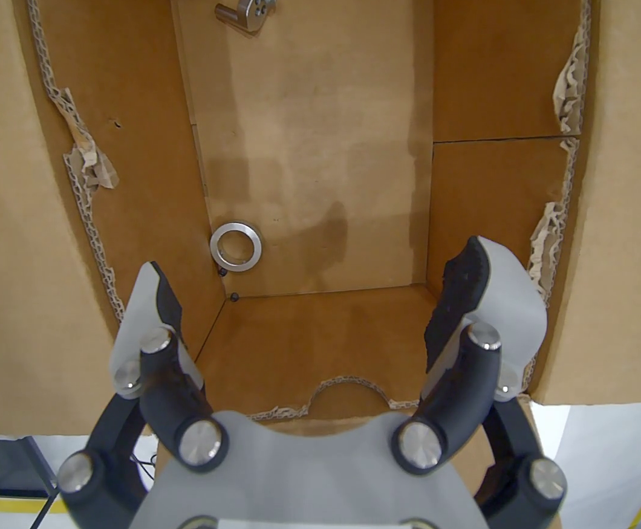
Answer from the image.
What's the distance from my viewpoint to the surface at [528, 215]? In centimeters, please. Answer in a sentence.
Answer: In this image, the depth of the surface at [528, 215] is roughly 15.6 centimeters.
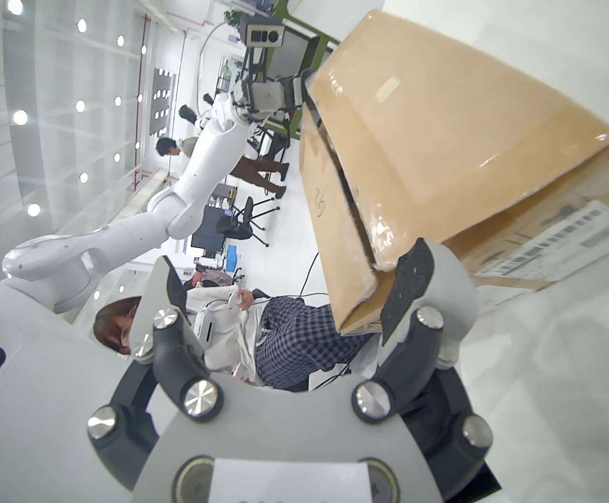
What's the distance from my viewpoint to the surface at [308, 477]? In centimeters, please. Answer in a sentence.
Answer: In this image, the depth of the surface at [308, 477] is roughly 4.4 centimeters.
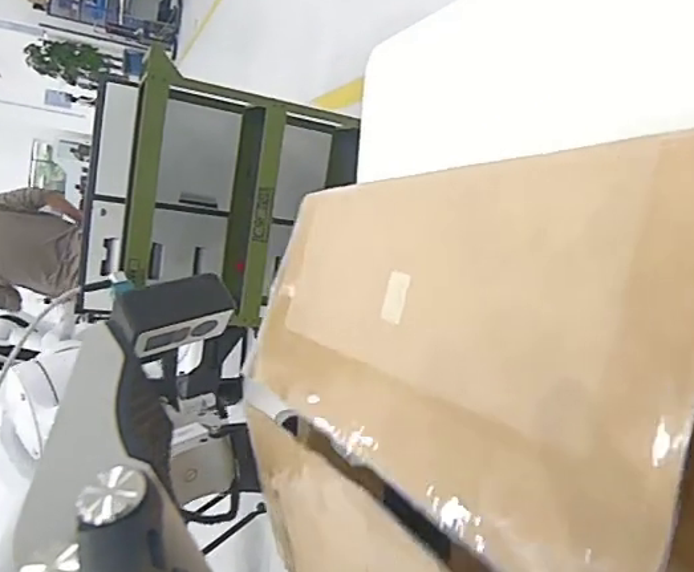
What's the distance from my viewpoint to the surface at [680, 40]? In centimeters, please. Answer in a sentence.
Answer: In this image, the depth of the surface at [680, 40] is roughly 33.0 centimeters.
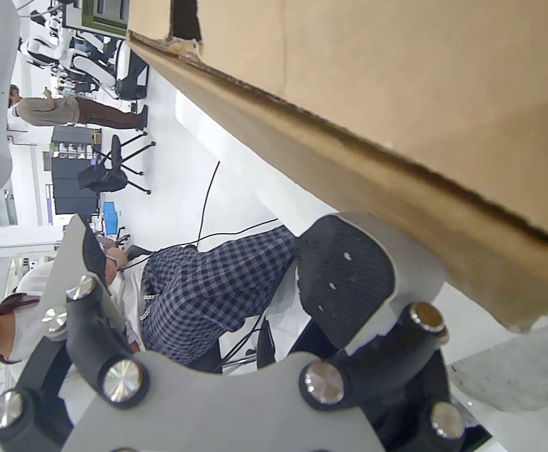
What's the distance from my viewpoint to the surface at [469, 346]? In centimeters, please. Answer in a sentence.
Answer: In this image, the depth of the surface at [469, 346] is roughly 19.0 centimeters.
